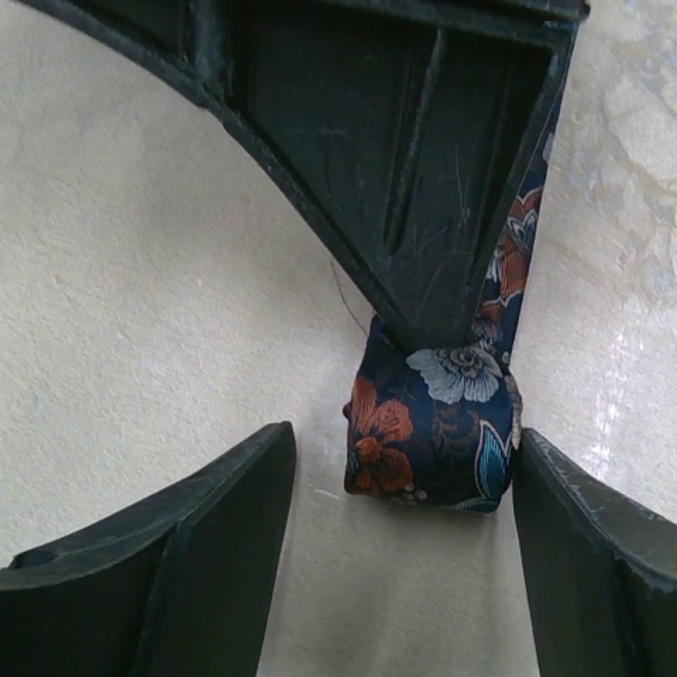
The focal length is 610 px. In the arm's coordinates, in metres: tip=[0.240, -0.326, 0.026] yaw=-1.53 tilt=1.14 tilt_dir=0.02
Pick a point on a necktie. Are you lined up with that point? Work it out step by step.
Necktie: pixel (433, 409)
Going straight down, the gripper lands at: (401, 441)
Error right in the picture ≈ 0.006 m
Error up in the picture ≈ 0.004 m
Picture right, in the arm's axes = (cos(yaw), sin(yaw)) = (cos(-1.53), sin(-1.53)) = (0.041, -0.999)
Picture up, in the arm's axes = (-sin(yaw), cos(yaw)) = (0.999, 0.041)
Move = error right · picture right + error up · picture up = 0.006 · (0.041, -0.999) + 0.004 · (0.999, 0.041) = (0.004, -0.006) m
Goal = tip + move = (0.240, -0.326) + (0.004, -0.006) = (0.244, -0.332) m
Length of the move = √(0.004² + (-0.006)²) = 0.007 m
Lined up (within 0.02 m)? 0.007 < 0.02, so yes
